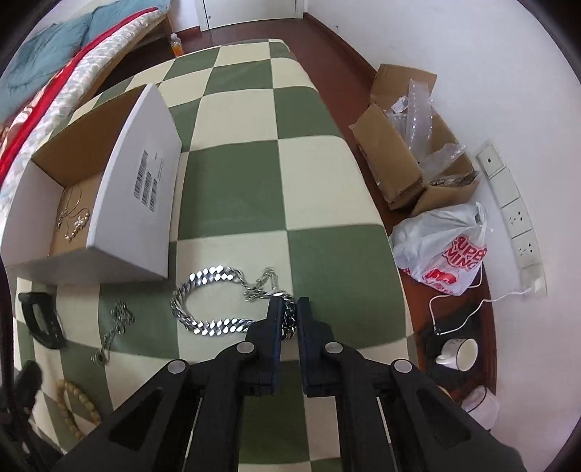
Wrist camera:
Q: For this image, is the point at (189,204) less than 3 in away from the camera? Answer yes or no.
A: No
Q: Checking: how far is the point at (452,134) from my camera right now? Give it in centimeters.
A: 50.5 cm
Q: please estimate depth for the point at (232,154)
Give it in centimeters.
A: 16.3 cm
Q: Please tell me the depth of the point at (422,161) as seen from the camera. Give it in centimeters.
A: 61.2 cm
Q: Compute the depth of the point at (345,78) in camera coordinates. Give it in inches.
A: 34.8 in
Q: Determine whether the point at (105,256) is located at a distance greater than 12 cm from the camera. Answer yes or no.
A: No
